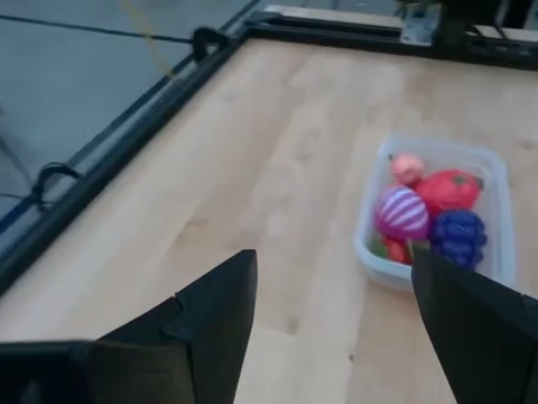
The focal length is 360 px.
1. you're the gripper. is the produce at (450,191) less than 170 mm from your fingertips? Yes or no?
no
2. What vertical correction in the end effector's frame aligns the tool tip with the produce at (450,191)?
down: 48 mm
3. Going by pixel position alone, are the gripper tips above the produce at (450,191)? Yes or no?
no
